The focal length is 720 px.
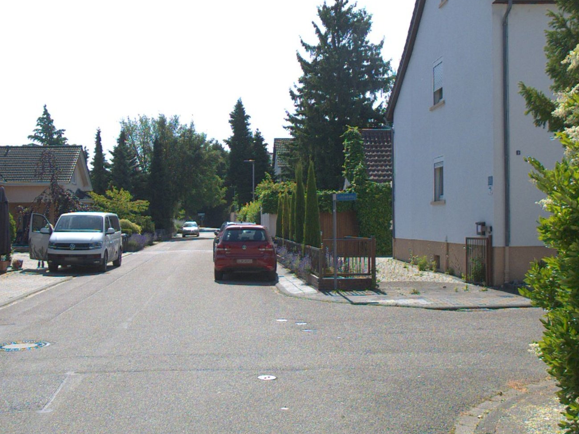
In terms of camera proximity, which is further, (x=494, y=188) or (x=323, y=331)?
(x=494, y=188)

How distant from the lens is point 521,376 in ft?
24.2

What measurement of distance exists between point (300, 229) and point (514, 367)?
13954 millimetres

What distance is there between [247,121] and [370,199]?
4219cm

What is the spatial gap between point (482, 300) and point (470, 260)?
4.17 m

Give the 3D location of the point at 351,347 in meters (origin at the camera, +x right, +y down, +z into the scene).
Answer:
(0.77, 1.54, 8.95)

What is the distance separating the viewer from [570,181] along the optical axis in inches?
197

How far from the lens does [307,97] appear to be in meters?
60.2

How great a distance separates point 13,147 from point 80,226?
88.5 feet

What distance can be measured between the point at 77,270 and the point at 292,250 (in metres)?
7.57

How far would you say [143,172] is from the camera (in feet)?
229

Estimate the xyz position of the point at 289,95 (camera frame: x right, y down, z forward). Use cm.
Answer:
(-4, -992, 6155)

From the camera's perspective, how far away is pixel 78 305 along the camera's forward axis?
46.4 ft

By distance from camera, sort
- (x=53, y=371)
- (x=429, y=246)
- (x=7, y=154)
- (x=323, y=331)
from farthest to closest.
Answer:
(x=7, y=154), (x=429, y=246), (x=323, y=331), (x=53, y=371)

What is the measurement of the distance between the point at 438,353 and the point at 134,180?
5646 centimetres

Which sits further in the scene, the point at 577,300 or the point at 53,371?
the point at 53,371

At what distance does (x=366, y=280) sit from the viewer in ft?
55.1

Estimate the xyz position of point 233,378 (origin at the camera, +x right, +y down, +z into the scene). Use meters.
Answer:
(-0.56, 1.56, 7.24)

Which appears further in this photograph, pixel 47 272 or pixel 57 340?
pixel 47 272

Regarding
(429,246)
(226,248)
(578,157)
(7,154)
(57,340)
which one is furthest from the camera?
(7,154)

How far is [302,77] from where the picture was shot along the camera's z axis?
57.0 metres

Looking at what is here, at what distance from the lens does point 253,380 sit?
7063 millimetres

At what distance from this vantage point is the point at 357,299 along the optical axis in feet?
48.8
